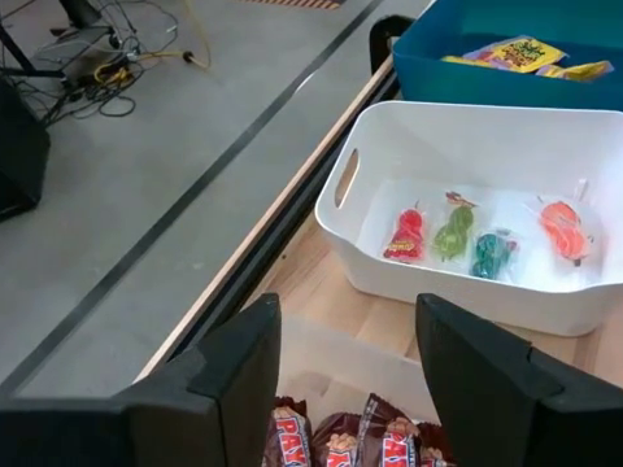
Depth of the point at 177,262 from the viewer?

roughly 158.6cm

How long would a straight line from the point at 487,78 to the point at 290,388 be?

roughly 30.8cm

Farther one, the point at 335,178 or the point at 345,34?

the point at 345,34

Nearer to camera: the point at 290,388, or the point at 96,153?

the point at 290,388

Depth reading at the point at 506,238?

roughly 32.5cm

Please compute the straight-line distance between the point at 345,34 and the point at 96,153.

roughly 152.7cm

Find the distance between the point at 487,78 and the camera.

roughly 37.0cm

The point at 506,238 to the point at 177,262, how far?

roughly 142.7cm

